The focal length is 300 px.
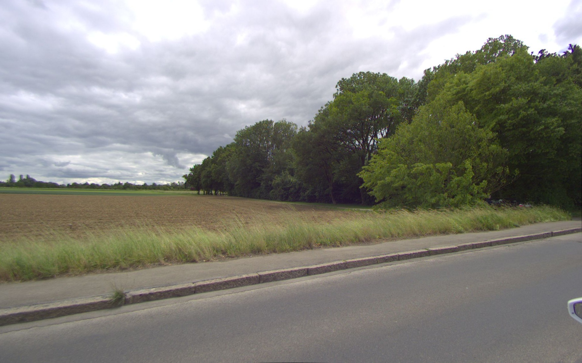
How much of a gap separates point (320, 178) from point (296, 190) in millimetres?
10031

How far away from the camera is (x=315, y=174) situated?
56.7 metres

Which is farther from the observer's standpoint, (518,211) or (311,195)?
(311,195)

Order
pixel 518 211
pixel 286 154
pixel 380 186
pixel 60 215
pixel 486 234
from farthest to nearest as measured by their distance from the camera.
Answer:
pixel 286 154 → pixel 60 215 → pixel 380 186 → pixel 518 211 → pixel 486 234

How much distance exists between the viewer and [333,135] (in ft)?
166

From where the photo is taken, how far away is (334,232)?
8.54m

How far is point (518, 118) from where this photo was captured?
70.4 ft

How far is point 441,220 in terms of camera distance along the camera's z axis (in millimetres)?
10991

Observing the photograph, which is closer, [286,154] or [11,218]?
[11,218]

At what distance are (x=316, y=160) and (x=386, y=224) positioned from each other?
1552 inches

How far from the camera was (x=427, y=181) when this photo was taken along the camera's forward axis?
64.6 feet

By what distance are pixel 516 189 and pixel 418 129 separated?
12808mm

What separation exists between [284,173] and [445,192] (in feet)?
170

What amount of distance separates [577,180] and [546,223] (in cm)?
1905

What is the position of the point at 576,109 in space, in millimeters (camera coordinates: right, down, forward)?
(19436, -4924, 20441)

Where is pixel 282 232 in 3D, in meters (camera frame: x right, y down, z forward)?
(-0.29, 1.25, 7.90)

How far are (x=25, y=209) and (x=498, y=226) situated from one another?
43.0 meters

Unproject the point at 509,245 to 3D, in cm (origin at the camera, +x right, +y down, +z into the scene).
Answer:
(624, 172, 862)

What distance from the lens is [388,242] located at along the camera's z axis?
8443 millimetres

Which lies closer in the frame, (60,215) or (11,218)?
(11,218)

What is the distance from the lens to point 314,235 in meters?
8.50

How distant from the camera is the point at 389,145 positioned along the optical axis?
2190 centimetres

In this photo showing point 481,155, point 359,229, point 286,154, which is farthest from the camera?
point 286,154
